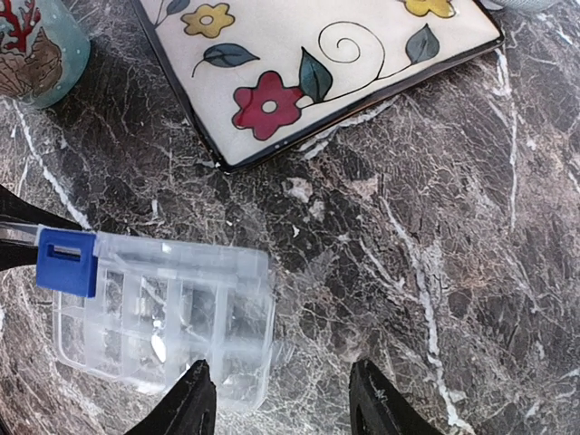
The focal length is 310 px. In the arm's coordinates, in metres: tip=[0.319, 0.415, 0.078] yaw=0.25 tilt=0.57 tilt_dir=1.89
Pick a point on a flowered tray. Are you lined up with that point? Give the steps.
Flowered tray: at (265, 72)
Where the gripper would land: (288, 332)
Error right in the picture ≈ -0.011 m
Error up in the picture ≈ 0.141 m
Picture right, in the arm's axes = (cos(yaw), sin(yaw)) = (cos(0.25), sin(0.25)) = (0.969, 0.247)
Picture up, in the arm's axes = (-sin(yaw), cos(yaw)) = (-0.247, 0.969)
Move = error right × picture right + error up × picture up = -0.011 × (0.969, 0.247) + 0.141 × (-0.247, 0.969) = (-0.045, 0.134) m
Goal = tip + move = (0.319, 0.415) + (-0.045, 0.134) = (0.274, 0.549) m
Length of the move = √((-0.045)² + 0.134²) = 0.141 m
Lined up (within 0.02 m)? 0.141 ≥ 0.02, so no
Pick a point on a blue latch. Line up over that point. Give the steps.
Blue latch: at (67, 263)
Where the gripper would land: (288, 332)
Error right in the picture ≈ -0.065 m
Error up in the picture ≈ 0.036 m
Picture right, in the arm's axes = (cos(yaw), sin(yaw)) = (cos(0.25), sin(0.25)) = (0.969, 0.247)
Picture up, in the arm's axes = (-sin(yaw), cos(yaw)) = (-0.247, 0.969)
Move = error right × picture right + error up × picture up = -0.065 × (0.969, 0.247) + 0.036 × (-0.247, 0.969) = (-0.072, 0.019) m
Goal = tip + move = (0.319, 0.415) + (-0.072, 0.019) = (0.247, 0.434) m
Length of the move = √((-0.072)² + 0.019²) = 0.074 m
Lined up to begin with (within 0.02 m)? 0.074 ≥ 0.02, so no
